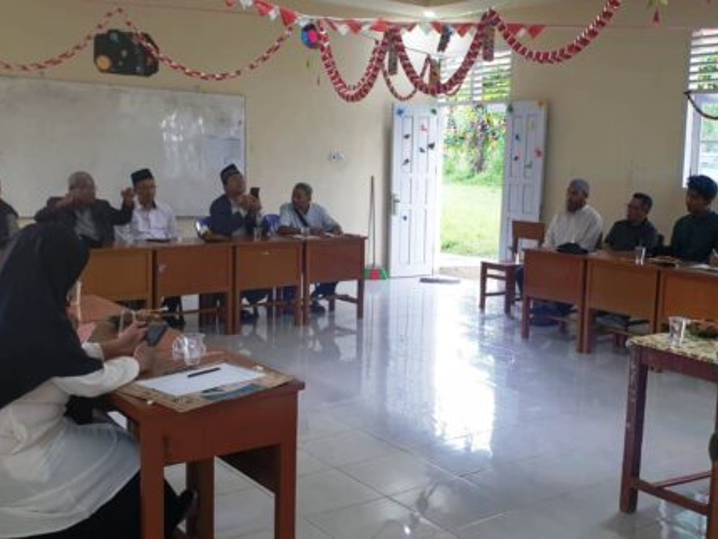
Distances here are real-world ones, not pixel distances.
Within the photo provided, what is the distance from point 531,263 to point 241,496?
3758 millimetres

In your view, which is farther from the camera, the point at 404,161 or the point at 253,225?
the point at 404,161

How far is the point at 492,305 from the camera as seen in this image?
8.00 m

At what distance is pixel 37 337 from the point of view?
2115 mm

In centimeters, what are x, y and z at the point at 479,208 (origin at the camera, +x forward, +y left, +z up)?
(1438, -207, 105)

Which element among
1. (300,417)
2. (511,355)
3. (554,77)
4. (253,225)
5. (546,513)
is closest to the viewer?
(546,513)

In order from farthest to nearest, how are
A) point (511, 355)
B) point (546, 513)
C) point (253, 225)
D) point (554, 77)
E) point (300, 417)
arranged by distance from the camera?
1. point (554, 77)
2. point (253, 225)
3. point (511, 355)
4. point (300, 417)
5. point (546, 513)

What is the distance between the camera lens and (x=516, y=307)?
25.8ft

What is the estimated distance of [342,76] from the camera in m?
9.28

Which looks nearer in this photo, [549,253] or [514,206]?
[549,253]

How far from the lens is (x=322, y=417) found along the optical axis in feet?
14.7

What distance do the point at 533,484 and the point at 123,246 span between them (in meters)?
3.53

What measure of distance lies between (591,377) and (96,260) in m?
3.38

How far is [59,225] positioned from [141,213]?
4.70 m

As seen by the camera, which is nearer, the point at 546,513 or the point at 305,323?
the point at 546,513

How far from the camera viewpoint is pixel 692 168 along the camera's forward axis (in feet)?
24.2

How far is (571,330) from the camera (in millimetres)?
6880

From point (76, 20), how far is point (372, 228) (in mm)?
3915

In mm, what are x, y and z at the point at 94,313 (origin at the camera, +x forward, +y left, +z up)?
(3425, 1052, -177)

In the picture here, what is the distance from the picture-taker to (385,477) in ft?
11.9

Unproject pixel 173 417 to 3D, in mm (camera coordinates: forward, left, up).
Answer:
(2238, 485, -388)

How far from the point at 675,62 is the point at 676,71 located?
0.08 metres

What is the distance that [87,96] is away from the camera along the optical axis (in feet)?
25.2
